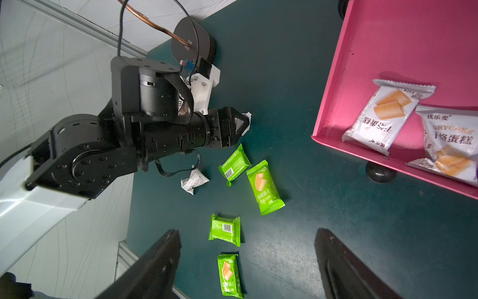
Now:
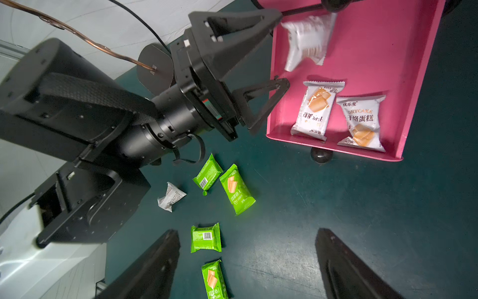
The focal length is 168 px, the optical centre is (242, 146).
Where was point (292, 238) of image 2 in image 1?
hidden
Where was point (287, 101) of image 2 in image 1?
[344, 100]
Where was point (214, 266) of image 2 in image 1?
[231, 259]
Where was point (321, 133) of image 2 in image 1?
[385, 146]
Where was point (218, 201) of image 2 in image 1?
[242, 195]
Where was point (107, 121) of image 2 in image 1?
moved
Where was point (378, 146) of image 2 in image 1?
[471, 178]
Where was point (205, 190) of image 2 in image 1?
[229, 180]
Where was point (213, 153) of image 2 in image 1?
[243, 144]
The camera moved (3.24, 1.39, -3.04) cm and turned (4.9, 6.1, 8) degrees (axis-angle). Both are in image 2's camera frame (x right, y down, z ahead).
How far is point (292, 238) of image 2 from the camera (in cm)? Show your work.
Same point in image 1: hidden, so can't triangulate
Estimated depth ≈ 29.5 cm
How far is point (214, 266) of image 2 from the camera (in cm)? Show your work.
Same point in image 1: (231, 259)
Lens distortion: small, but non-square pixels can throw off triangulation
Estimated depth ≈ 35.3 cm
